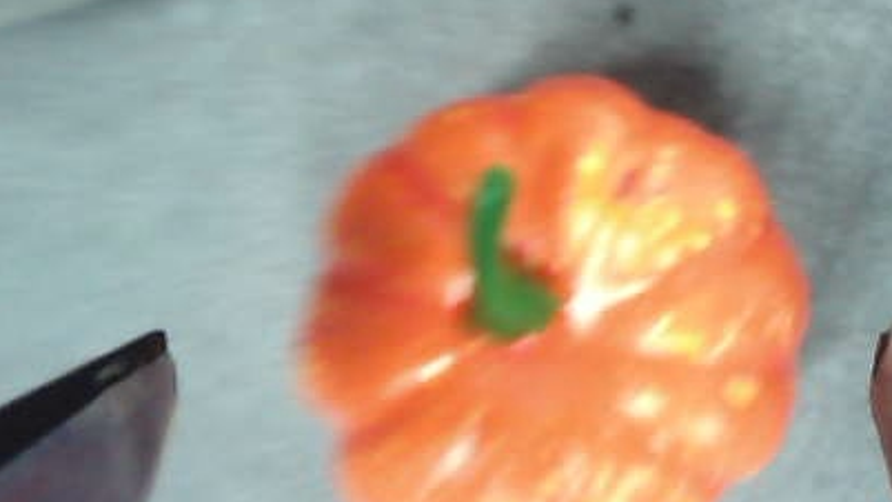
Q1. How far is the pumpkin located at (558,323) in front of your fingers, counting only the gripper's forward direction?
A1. 1.3 centimeters

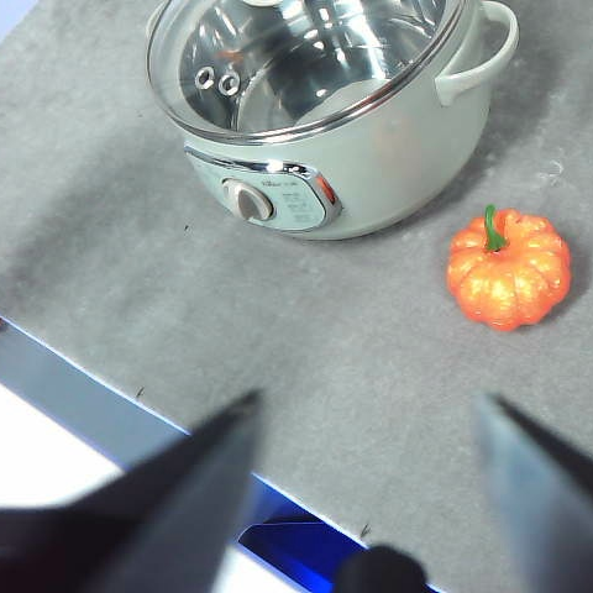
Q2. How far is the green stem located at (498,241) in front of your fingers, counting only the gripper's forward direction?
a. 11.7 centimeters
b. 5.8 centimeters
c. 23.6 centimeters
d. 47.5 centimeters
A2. c

